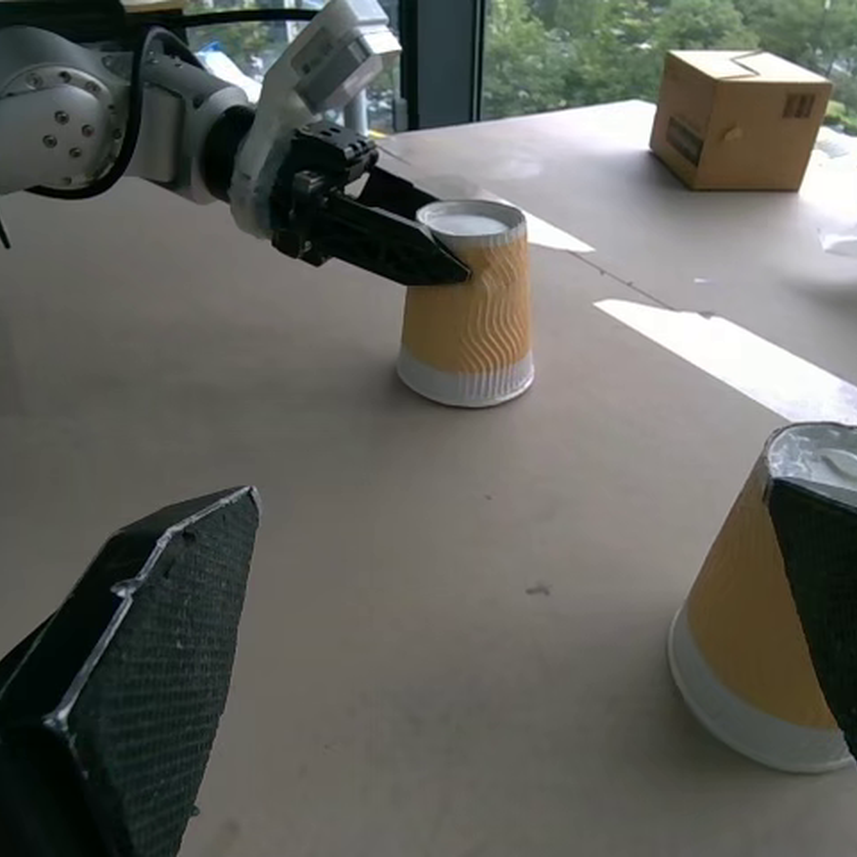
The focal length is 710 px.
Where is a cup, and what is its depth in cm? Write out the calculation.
Pixel: (465, 343)
Endpoints: (465, 200), (465, 406)
Span in the image = 406 - 200 = 206 px
Actual span ≈ 9.8 cm
Depth = focal length · actual span / span in the image = 710 · 9.8 / 206 = 33.8 cm
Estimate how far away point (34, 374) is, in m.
0.367
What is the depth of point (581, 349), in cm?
39.0
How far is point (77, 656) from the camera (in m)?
0.060
